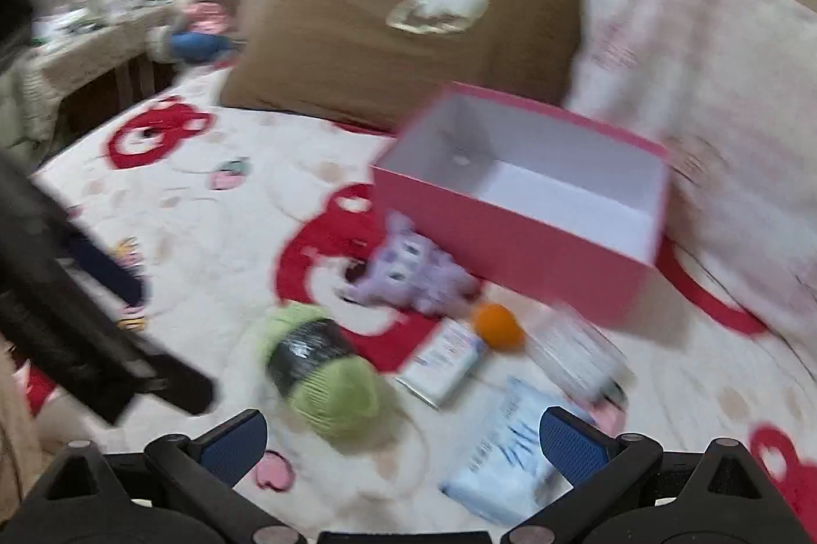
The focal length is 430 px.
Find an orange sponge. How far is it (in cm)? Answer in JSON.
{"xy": [498, 325], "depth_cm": 39.5}
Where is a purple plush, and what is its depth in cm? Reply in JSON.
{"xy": [416, 273], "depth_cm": 42.5}
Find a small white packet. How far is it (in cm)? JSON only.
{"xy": [445, 360], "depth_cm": 38.3}
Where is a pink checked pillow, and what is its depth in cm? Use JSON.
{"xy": [724, 104], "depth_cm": 34.4}
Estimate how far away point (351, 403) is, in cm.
33.1
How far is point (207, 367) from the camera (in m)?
0.398
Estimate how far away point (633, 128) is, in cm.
43.9
